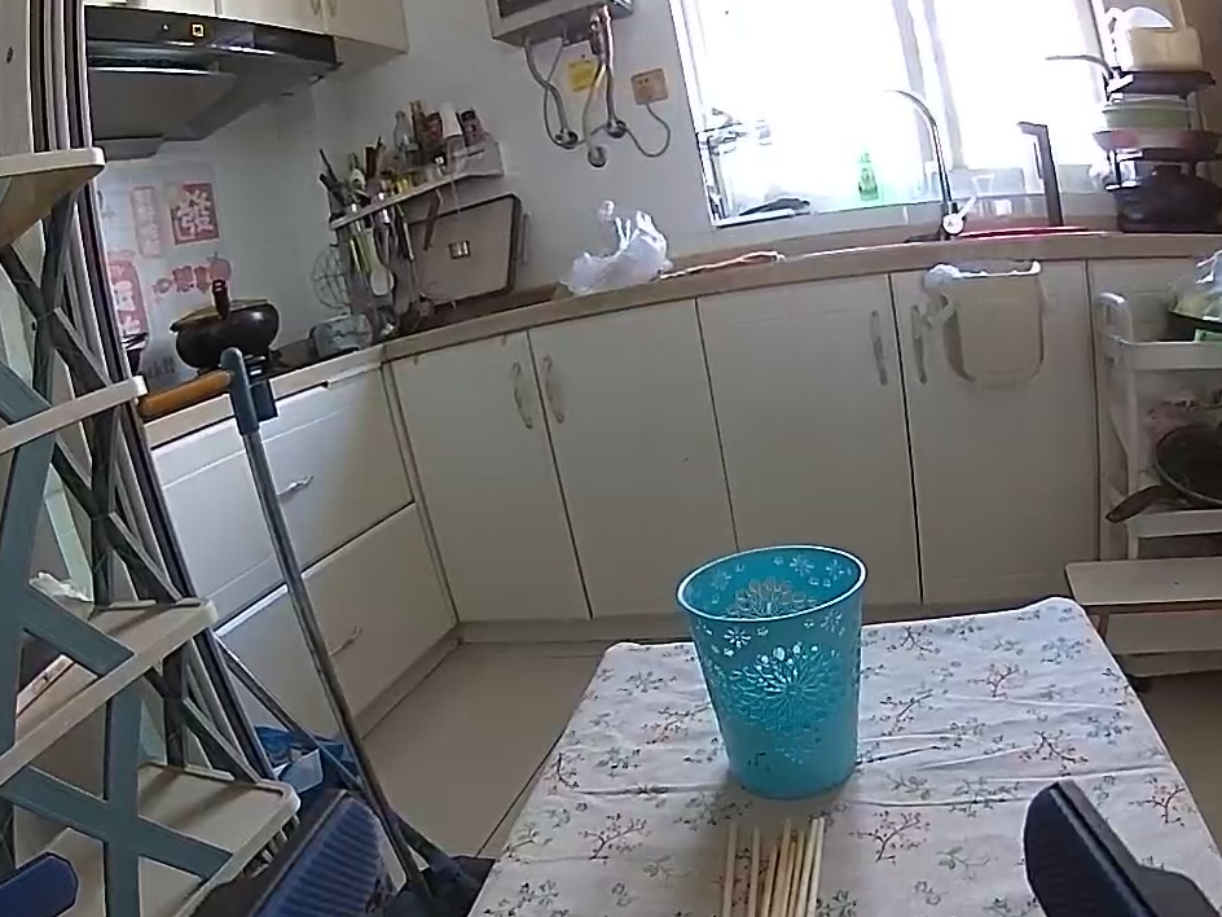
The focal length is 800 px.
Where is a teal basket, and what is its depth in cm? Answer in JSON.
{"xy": [807, 693], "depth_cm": 54.4}
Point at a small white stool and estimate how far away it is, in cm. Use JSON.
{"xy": [1165, 582], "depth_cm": 111.7}
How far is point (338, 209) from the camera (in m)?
1.965
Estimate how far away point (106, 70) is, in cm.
97.4
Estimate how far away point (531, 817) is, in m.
0.606
